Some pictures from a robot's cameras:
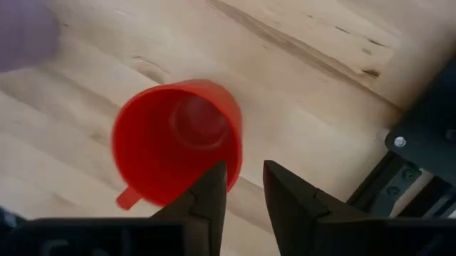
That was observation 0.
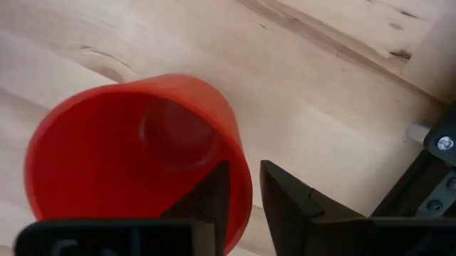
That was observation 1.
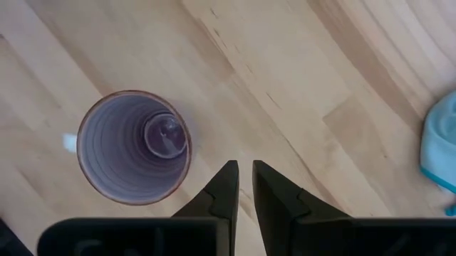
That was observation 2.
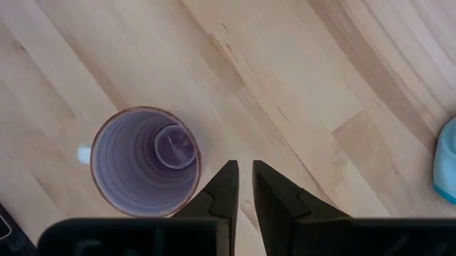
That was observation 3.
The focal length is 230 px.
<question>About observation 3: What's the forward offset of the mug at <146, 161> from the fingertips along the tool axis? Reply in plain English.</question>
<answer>Estimated 0.122 meters.</answer>
